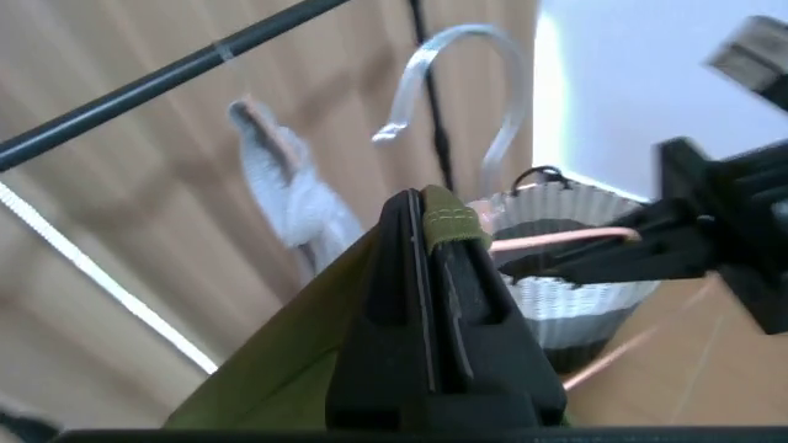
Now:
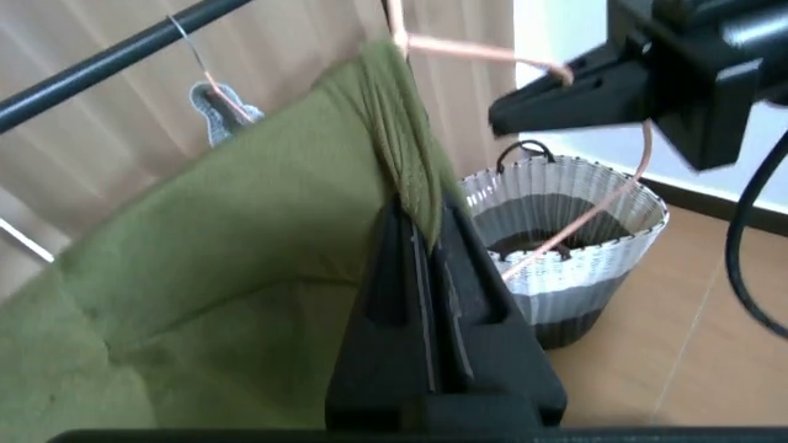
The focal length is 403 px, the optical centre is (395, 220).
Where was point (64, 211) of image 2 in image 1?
[95, 212]
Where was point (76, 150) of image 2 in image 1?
[111, 155]
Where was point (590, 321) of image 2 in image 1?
[596, 350]
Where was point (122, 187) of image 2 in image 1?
[150, 192]
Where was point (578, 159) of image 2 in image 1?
[593, 188]
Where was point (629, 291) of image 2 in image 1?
[638, 321]
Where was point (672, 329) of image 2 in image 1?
[680, 363]
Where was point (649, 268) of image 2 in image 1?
[659, 300]
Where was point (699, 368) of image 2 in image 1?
[707, 406]
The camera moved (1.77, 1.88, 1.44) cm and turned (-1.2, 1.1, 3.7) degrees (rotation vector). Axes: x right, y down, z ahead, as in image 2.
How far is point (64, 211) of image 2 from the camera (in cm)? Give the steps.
Same point in image 1: (95, 212)
Lens distortion: too large to triangulate
Depth by eye ≈ 60.2 cm
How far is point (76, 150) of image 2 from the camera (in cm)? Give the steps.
Same point in image 1: (111, 155)
Lens distortion: too large to triangulate
Depth by eye ≈ 60.0 cm
